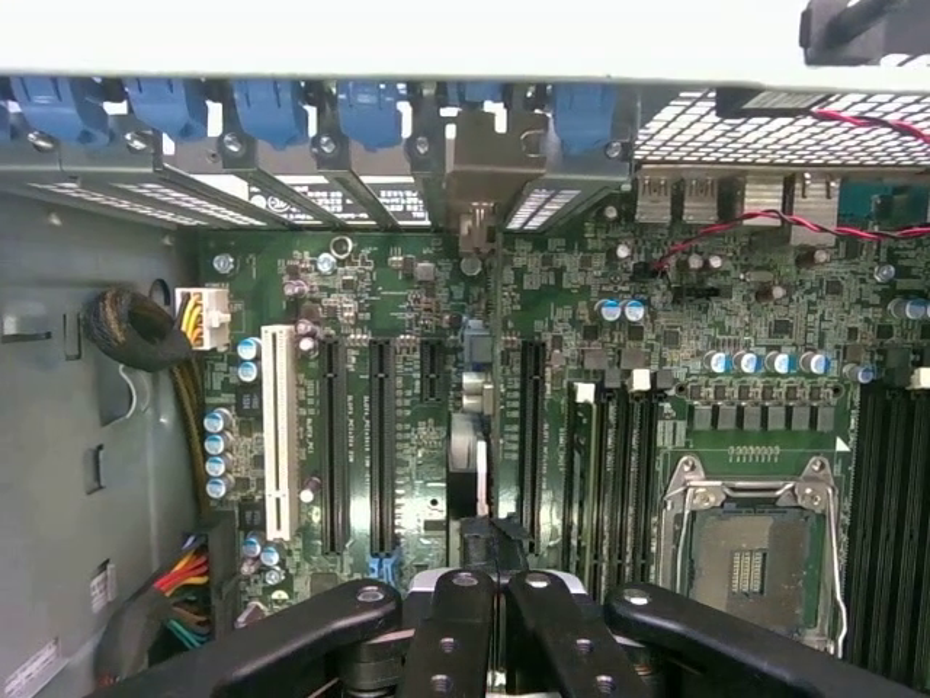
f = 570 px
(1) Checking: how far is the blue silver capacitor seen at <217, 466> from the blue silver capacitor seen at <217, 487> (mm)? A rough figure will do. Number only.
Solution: 9
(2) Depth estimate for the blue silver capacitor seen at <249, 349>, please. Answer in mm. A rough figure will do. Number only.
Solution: 228
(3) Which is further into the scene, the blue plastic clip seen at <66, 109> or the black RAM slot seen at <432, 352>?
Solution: black RAM slot
